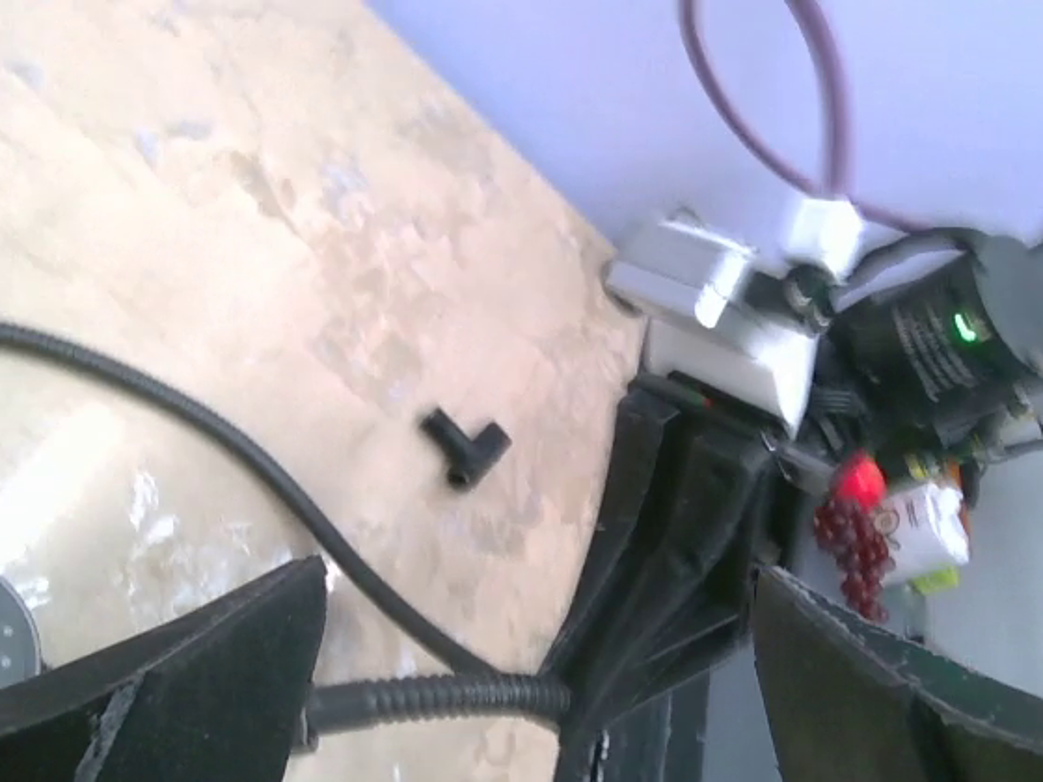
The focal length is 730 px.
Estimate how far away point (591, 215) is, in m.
0.879
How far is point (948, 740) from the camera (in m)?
0.070
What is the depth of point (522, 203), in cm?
75.8
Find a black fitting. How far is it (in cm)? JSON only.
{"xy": [472, 457], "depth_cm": 55.3}
